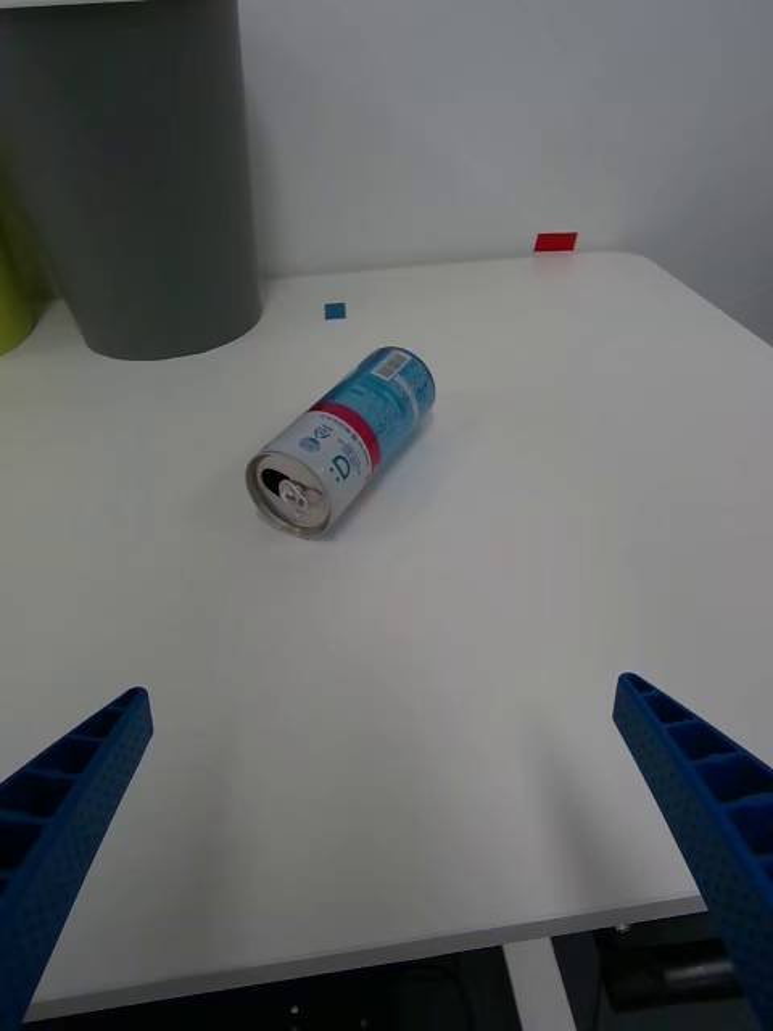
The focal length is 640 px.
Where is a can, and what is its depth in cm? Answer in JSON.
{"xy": [345, 437], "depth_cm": 32.8}
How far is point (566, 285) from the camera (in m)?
0.605
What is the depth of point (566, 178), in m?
0.629
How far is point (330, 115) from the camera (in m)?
0.572
